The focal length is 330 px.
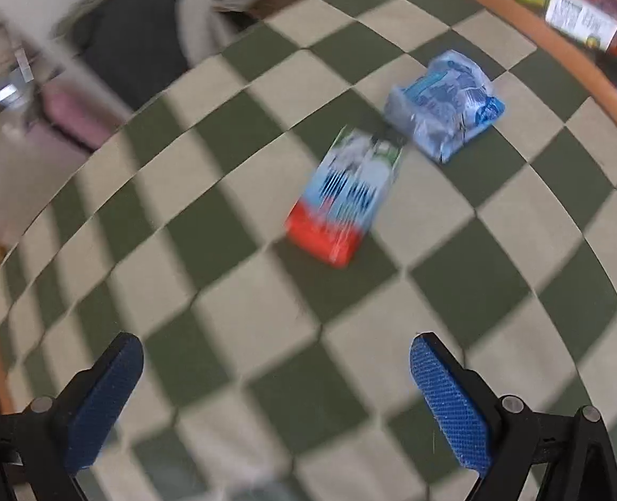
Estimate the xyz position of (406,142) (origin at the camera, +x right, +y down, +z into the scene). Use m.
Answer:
(0.102, -0.109, 0.313)

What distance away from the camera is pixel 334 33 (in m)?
0.37

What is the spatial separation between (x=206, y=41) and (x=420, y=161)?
0.84 metres

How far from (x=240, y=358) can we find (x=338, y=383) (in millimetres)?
94

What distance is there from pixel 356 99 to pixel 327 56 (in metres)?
0.09

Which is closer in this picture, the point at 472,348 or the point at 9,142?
the point at 472,348

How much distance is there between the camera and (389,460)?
24.2 centimetres

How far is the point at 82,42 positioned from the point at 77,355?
3.070 ft

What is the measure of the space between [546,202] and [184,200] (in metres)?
0.39

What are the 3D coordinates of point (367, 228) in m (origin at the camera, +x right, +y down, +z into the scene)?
(0.054, -0.020, 0.293)

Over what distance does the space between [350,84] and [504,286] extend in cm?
27.2

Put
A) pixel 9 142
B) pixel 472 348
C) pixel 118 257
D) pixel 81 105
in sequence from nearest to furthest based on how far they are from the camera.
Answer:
pixel 472 348 < pixel 118 257 < pixel 81 105 < pixel 9 142

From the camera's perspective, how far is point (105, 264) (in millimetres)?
351

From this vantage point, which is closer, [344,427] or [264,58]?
[344,427]

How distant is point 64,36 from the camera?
0.64 meters

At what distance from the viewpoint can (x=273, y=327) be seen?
0.29 metres

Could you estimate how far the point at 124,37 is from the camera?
724 mm

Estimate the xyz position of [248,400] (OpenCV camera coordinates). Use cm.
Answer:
(-5.4, 14.1, 28.1)

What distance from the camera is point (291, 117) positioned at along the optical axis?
1.148 ft

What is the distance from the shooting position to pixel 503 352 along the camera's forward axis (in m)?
0.25

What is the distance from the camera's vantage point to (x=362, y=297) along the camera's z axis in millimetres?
285

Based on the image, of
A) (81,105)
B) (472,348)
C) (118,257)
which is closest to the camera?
(472,348)
